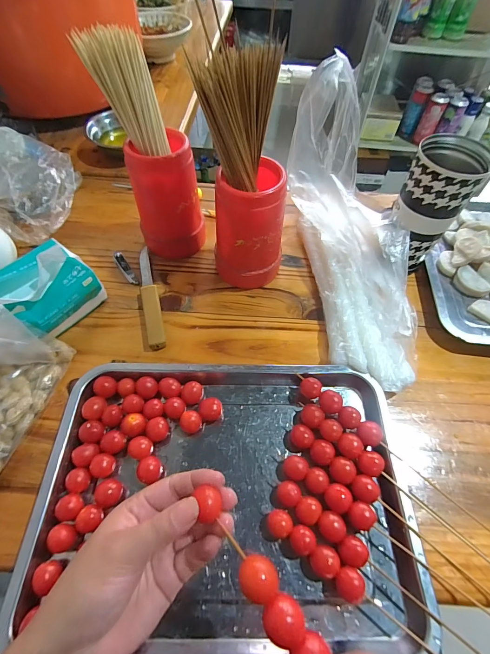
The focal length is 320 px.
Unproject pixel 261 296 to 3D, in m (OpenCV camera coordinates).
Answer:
(0.024, -0.044, 0.451)

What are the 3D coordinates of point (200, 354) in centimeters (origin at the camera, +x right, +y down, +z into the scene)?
(-5.7, 3.5, 40.0)

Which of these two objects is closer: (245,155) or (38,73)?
(245,155)

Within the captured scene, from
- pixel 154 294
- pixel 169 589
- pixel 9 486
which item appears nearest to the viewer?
pixel 169 589

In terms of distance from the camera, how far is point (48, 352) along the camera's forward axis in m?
0.357

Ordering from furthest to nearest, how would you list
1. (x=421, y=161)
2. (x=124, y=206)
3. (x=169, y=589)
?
(x=124, y=206) > (x=421, y=161) > (x=169, y=589)

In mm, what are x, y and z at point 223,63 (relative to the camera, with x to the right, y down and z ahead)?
(-19, -229, 275)

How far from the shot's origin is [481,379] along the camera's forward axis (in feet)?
1.274

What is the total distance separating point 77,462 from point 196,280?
0.891ft

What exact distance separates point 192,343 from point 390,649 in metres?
0.336

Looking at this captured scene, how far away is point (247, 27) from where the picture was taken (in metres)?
2.117

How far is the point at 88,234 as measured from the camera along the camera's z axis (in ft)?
1.678

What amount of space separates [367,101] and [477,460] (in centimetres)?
130.5

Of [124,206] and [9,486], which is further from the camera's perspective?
[124,206]

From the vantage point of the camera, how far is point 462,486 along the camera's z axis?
32.6 cm

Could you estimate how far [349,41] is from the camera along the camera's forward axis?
6.422 feet

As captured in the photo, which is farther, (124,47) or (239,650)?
(124,47)

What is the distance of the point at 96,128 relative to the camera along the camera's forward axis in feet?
1.983

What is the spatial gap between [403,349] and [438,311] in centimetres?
9.1

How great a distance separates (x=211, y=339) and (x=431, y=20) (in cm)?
135.1

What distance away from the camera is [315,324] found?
1.399 feet

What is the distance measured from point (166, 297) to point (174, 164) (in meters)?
0.169

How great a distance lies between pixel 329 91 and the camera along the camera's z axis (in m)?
0.376
